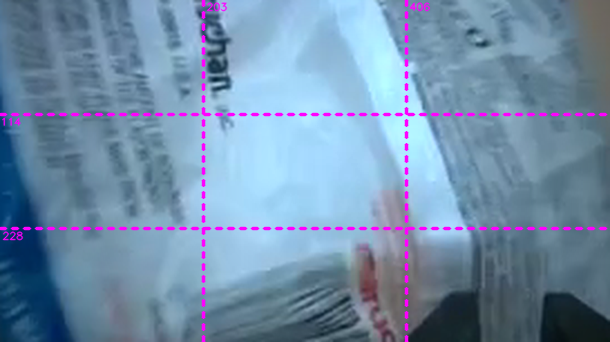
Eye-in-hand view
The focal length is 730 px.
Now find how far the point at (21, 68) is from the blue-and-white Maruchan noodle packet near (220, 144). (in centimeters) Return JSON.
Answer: {"result_cm": 2.6}
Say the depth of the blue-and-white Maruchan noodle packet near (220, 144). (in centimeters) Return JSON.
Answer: {"result_cm": 10.1}
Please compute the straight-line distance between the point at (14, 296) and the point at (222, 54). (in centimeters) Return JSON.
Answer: {"result_cm": 4.1}
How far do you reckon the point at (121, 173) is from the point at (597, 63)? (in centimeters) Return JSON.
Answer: {"result_cm": 11.8}
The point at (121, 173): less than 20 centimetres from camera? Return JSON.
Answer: {"result": true}
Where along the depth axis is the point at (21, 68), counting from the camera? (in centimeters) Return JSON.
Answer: {"result_cm": 9.9}
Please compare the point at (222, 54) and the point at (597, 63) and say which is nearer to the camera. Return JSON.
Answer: {"result": "point at (222, 54)"}
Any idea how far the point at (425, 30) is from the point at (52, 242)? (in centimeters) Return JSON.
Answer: {"result_cm": 5.8}
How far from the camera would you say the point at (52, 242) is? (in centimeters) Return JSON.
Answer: {"result_cm": 9.9}
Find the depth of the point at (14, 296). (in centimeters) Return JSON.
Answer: {"result_cm": 10.0}
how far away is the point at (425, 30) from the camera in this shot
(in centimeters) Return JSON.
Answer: {"result_cm": 10.6}
